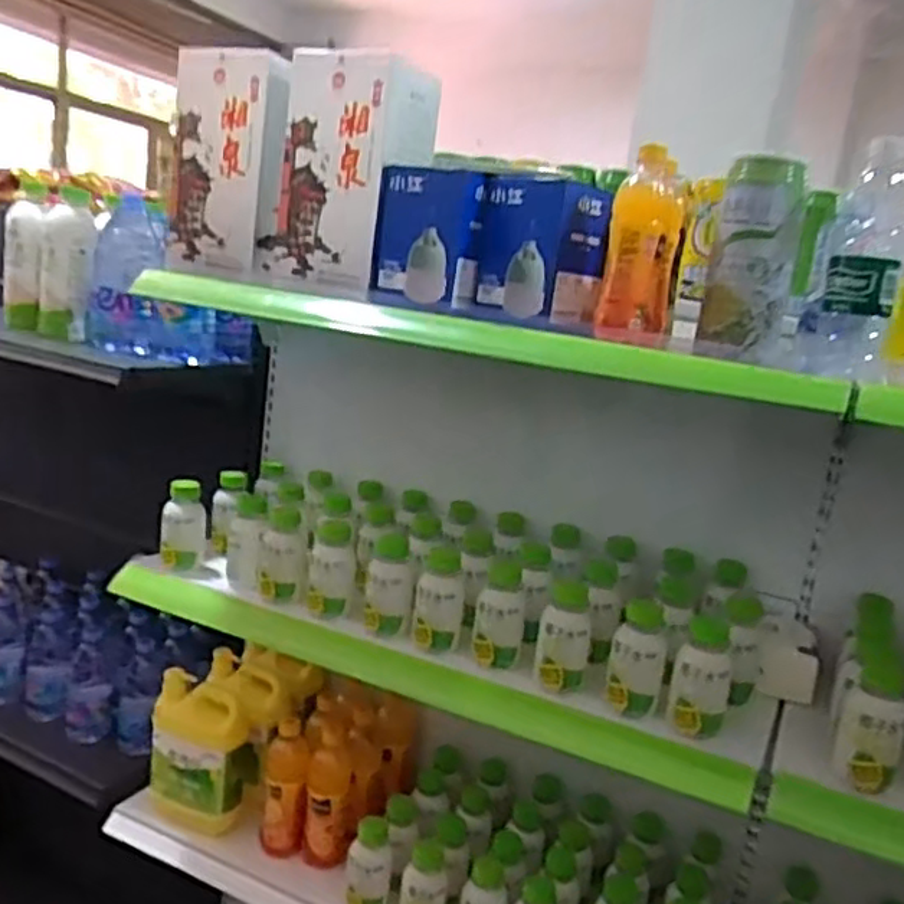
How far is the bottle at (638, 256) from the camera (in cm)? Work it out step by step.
Opposite edges: (658, 144), (626, 341)
Physical size ≈ 21.5 cm
Apparent size = √((658 - 626)² + (341 - 144)²) = 200 px
Focal length ≈ 840 px
Depth = focal length · physical size / apparent size = 840 · 21.5 / 200 = 90.3 cm
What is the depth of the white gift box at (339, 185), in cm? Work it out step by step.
Opposite edges: (374, 50), (332, 285)
Physical size ≈ 30.4 cm
Apparent size = √((374 - 332)² + (285 - 50)²) = 239 px
Depth = focal length · physical size / apparent size = 840 · 30.4 / 239 = 106.8 cm
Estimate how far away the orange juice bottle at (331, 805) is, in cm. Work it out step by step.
Opposite edges: (333, 722), (324, 868)
Physical size ≈ 21.5 cm
Apparent size = √((333 - 324)² + (868 - 722)²) = 146 px
Depth = focal length · physical size / apparent size = 840 · 21.5 / 146 = 123.7 cm
